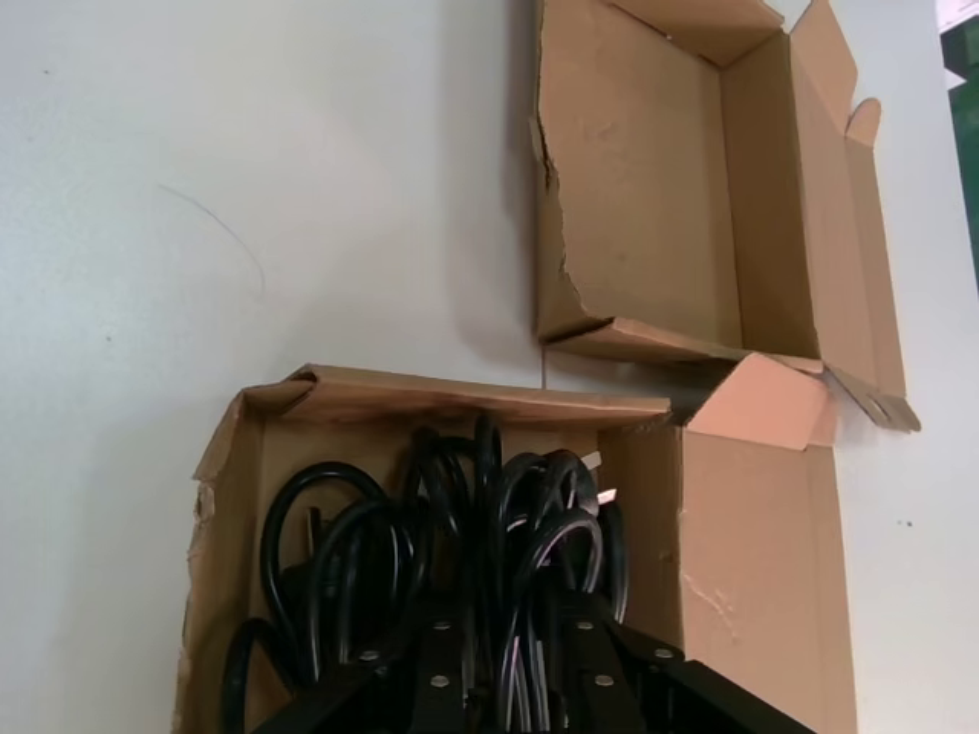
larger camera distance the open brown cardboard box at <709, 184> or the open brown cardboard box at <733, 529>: The open brown cardboard box at <709, 184>
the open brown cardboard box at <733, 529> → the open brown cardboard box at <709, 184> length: 9.1 inches
